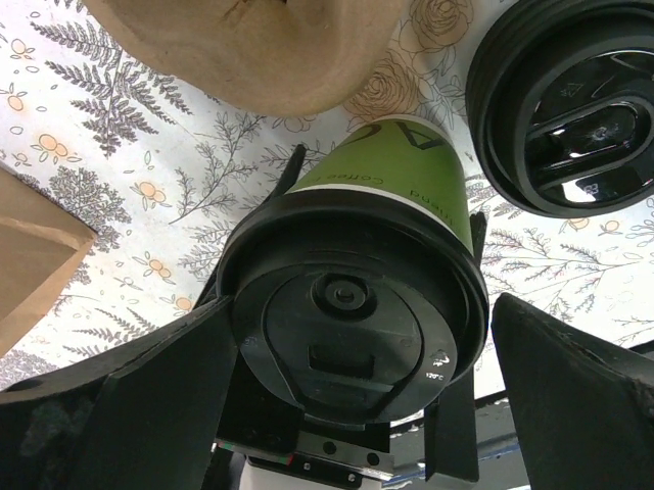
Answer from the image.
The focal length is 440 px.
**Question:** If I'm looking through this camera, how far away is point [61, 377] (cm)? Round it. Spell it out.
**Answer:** Nine centimetres.

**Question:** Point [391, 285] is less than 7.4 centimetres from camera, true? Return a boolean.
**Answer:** False

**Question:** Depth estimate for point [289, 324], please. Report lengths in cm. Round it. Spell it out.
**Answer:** Fourteen centimetres.

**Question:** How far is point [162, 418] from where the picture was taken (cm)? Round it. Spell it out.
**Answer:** Ten centimetres.

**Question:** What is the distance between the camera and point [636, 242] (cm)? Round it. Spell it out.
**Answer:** Twenty-three centimetres.

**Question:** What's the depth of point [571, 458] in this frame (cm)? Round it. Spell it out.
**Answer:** Nine centimetres.

